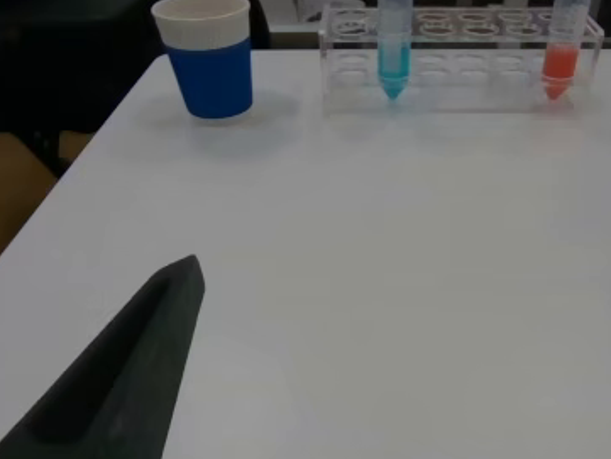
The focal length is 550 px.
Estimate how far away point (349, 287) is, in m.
0.331
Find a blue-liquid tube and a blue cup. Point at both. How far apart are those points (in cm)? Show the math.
Blue-liquid tube: at (396, 71), depth ~ 47.5 cm
Blue cup: at (202, 21), depth ~ 41.2 cm
Gap across the image ~ 15.1 cm
Depth gap = 47.5 - 41.2 = 6.3 cm
Distance = sqrt(gap across the image**2 + depth gap**2) = sqrt(15.1**2 + 6.3**2) = 16.4 cm
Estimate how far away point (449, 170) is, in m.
0.428
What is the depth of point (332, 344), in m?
0.298
